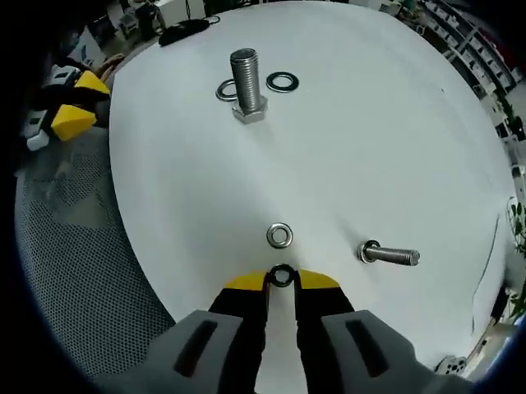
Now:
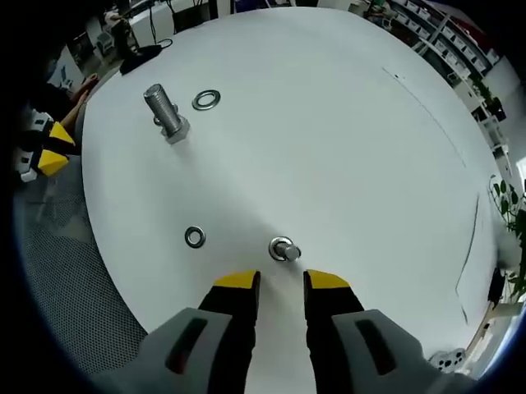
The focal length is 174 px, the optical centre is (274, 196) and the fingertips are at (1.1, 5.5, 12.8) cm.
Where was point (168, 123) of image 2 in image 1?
[248, 98]
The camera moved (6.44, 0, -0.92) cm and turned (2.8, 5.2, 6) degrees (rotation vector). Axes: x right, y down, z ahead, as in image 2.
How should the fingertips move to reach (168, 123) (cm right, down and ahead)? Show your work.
Same point in image 1: (248, 98)
Lens distortion: too large to triangulate
Estimated depth ≈ 13.9 cm
Right of the camera ≈ -10.6 cm
Down from the camera ≈ -7.3 cm
From the fingertips = (right, down, depth) - fingertips = (-10.6, -7.3, 13.9) - (1.1, 5.5, 12.8) = (-11.7, -12.8, 1.1) cm
Between the fingers? no
